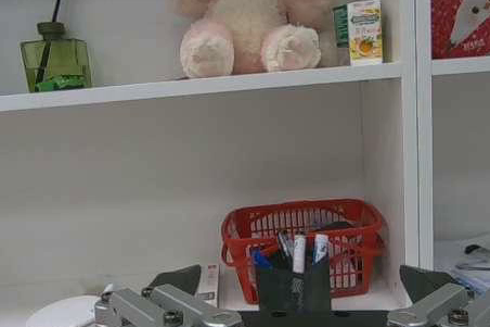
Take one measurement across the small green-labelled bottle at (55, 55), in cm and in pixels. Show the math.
Real span ≈ 10.0 cm
Edges: (23, 59), (87, 52)
Span in pixels = sqrt((87 - 23)^2 + (59 - 52)^2) = 64 px
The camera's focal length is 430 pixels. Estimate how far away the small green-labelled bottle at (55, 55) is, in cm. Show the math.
Depth = focal length * real span / span in pixels = 430 * 10.0 / 64 = 67.2 cm
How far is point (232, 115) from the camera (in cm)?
76.4
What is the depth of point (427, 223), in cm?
56.4
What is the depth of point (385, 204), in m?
0.66
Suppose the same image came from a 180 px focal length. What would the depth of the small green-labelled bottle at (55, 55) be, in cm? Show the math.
Depth = focal length * real span / span in pixels = 180 * 10.0 / 64 = 28.1 cm
